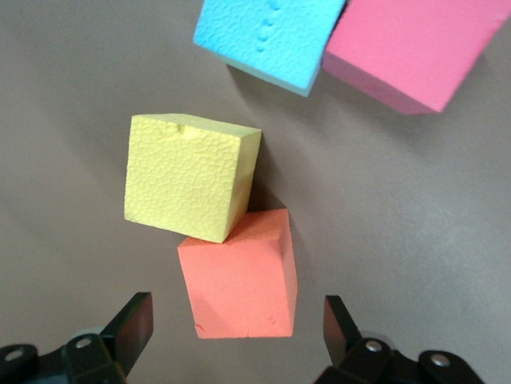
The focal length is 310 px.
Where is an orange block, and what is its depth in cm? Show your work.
Location: (238, 277)
Opposite edges: (233, 231), (247, 337)
Span in the image = √((247 - 233)² + (337 - 231)²) = 107 px
True span ≈ 6.4 cm
Depth = focal length × true span / span in the image = 310 × 6.4 / 107 = 18.5 cm
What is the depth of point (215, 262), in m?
0.176
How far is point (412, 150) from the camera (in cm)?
19.7
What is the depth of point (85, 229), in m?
0.254
